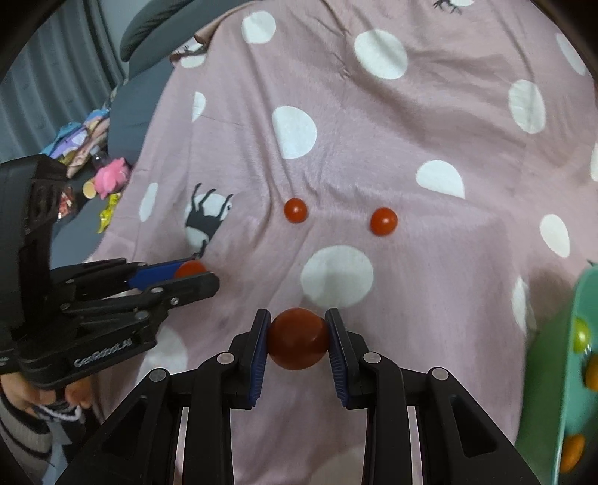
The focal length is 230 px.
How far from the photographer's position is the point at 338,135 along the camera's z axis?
9.88 inches

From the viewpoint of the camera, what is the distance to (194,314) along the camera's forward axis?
0.632ft

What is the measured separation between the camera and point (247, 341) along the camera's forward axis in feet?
0.293

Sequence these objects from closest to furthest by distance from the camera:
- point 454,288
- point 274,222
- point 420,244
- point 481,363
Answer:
1. point 481,363
2. point 454,288
3. point 420,244
4. point 274,222

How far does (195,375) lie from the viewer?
6.6 centimetres

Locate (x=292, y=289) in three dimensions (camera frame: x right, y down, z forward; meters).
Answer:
(-0.005, 0.032, 0.212)

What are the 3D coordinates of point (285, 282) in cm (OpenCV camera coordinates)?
(-1.2, 2.6, 21.9)

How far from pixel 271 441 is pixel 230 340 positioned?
0.096m

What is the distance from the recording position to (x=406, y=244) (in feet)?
0.701

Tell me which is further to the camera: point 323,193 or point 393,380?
point 323,193

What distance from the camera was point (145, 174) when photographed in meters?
0.345

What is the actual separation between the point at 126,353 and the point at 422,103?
33.1 centimetres

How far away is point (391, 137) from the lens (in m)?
0.243

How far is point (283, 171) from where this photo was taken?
26.7 centimetres

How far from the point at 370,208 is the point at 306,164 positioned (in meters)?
0.092

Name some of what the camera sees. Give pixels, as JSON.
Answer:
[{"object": "green bowl", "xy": [583, 310]}]

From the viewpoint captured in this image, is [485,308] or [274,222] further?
[274,222]

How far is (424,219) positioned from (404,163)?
0.261ft
